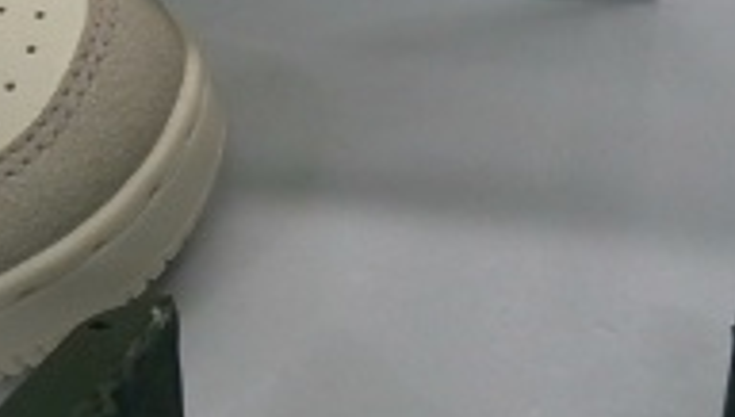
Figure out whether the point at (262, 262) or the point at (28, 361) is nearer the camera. The point at (28, 361) is the nearer one.
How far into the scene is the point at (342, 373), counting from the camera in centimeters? Looks like 12.2 cm.
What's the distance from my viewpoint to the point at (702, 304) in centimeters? Approximately 12.6 cm.
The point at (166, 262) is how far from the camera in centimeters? Looks like 12.6 cm.
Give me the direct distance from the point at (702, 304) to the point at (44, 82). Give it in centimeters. Roughly 10.0 cm in a straight line.
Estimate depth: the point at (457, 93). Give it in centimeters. The point at (457, 93) sits about 15.6 cm away.
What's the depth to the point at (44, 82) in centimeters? About 11.2 cm.
